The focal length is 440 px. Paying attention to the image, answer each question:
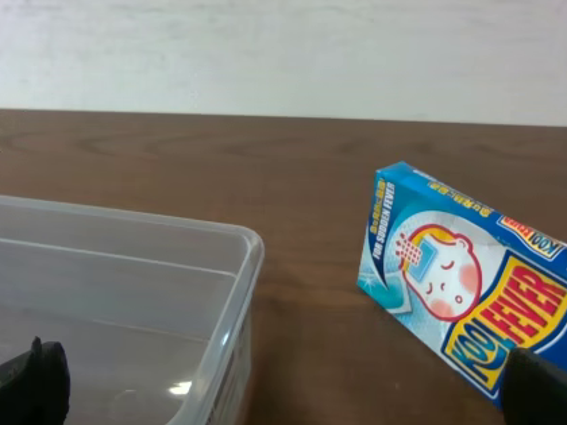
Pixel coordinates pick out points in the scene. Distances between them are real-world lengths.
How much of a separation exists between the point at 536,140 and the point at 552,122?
57 mm

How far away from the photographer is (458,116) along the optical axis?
0.588m

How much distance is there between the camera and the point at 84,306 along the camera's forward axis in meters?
0.314

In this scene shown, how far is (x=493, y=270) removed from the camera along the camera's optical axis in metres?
0.233

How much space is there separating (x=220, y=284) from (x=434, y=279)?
13.1cm

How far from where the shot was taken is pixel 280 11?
0.535 meters

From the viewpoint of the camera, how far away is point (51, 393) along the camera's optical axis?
0.088m

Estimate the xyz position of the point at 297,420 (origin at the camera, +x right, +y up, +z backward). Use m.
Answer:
(0.008, -0.122, -0.253)

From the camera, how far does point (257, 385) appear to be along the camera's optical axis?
272mm

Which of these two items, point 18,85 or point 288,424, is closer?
point 288,424

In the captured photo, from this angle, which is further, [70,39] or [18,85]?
[18,85]

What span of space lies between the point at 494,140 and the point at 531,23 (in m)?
0.140

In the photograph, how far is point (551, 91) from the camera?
21.85 inches

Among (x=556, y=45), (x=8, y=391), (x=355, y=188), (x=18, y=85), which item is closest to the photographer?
(x=8, y=391)

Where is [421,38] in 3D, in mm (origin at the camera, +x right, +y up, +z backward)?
(169, 213, -538)

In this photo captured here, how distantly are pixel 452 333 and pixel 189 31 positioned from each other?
480 mm

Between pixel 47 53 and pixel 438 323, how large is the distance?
61.1 centimetres

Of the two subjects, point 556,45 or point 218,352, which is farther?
point 556,45

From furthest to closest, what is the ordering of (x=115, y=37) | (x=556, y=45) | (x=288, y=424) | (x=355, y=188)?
(x=115, y=37), (x=556, y=45), (x=355, y=188), (x=288, y=424)

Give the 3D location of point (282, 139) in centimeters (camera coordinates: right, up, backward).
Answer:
(-0.1, 9.2, -56.0)

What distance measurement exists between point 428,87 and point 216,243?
1.417 feet

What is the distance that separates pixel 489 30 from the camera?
0.525 meters

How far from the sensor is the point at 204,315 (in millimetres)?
290
